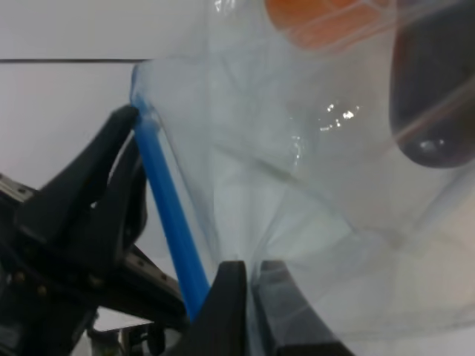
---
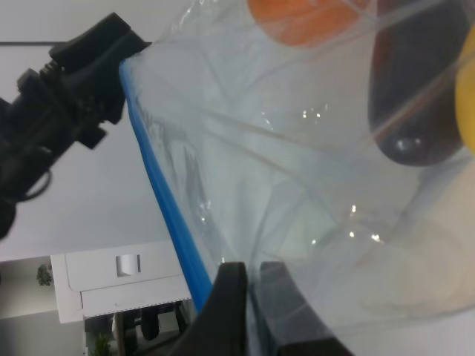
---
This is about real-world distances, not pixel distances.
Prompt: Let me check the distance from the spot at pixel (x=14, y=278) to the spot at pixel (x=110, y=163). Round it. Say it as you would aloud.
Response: One hundred sixty centimetres

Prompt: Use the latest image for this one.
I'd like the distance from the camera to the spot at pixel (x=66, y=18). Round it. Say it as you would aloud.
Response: Seventy-two centimetres

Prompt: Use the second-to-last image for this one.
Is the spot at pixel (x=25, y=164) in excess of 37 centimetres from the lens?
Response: Yes

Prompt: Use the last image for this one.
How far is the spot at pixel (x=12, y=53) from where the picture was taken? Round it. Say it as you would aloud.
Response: Seventy-two centimetres

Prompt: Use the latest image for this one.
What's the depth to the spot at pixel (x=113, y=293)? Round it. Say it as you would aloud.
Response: One hundred sixty-seven centimetres

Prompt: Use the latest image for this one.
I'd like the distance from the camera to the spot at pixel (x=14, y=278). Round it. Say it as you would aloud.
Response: Two hundred ten centimetres

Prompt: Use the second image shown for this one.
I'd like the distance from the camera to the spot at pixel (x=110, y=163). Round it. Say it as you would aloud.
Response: Eighty centimetres

